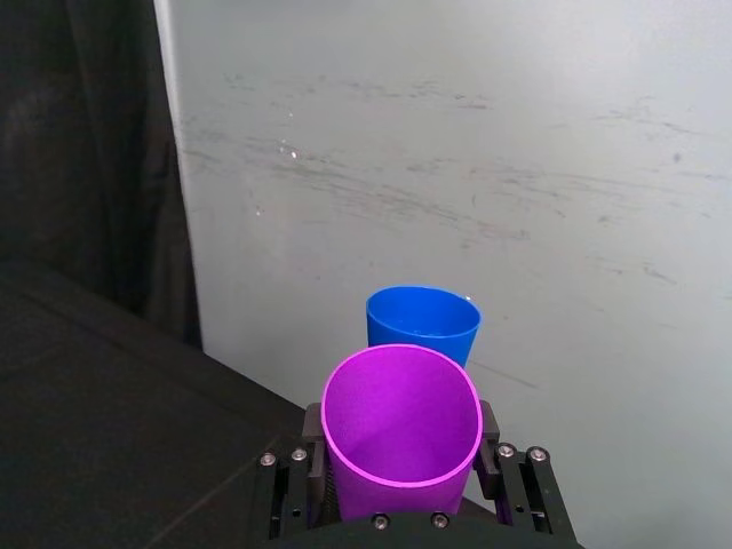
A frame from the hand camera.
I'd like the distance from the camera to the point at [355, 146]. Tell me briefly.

Looks like 0.637 meters.

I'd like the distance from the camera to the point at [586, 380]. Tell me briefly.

Looks like 0.532 meters.

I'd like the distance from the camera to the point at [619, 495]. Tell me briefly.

Looks like 0.549 meters.

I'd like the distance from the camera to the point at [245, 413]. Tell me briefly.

Looks like 0.418 meters.

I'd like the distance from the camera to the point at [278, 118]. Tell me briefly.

Looks like 0.710 meters.

